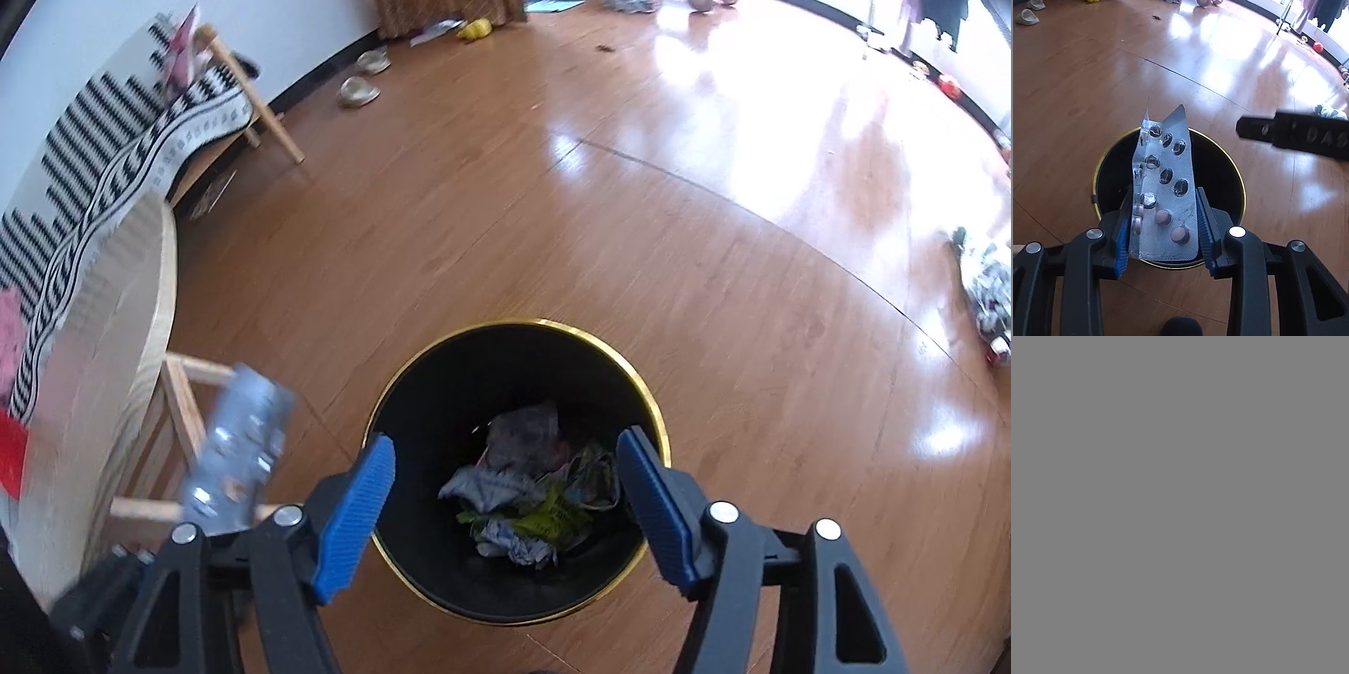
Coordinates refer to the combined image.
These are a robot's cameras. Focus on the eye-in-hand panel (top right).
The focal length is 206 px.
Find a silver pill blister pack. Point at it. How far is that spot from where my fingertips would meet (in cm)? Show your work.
Where the fingertips would meet: at (1162, 197), depth: about 13.1 cm
Silver pill blister pack: at (1164, 191), depth: about 9.9 cm
Forward = object depth - fingertip depth = 9.9 - 13.1 = -3.2 cm
Right of the fingertips: about 0.1 cm
Down from the fingertips: about -1.1 cm
Total distance = sqrt(forward^2 + right^2 + down^2) = sqrt((-3.2)^2 + 0.1^2 + (-1.1)^2) = 3.4 cm
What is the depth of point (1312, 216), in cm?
60.8
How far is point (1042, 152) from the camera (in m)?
0.551
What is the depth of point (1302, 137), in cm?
8.5
